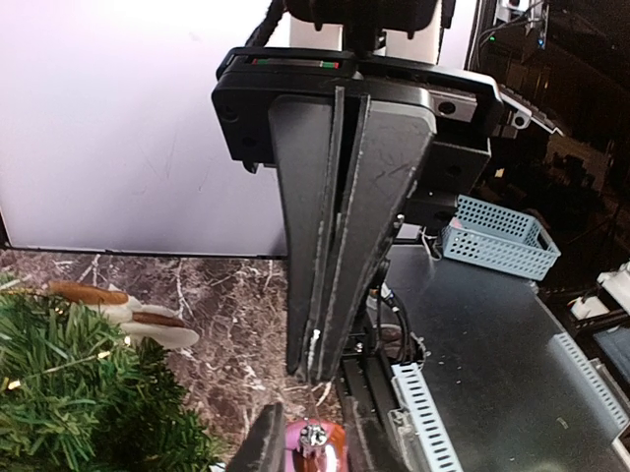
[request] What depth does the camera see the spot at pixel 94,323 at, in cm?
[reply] It's roughly 14.9 cm from the lens.
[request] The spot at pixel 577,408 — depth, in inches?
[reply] The spot at pixel 577,408 sits about 14.6 in away.
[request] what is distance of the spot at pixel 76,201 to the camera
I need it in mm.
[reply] It's roughly 581 mm from the lens.
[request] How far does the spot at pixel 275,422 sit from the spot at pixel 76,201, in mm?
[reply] Roughly 694 mm.
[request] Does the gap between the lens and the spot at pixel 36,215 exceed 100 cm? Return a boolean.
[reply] False
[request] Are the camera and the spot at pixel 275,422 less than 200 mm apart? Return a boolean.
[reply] True
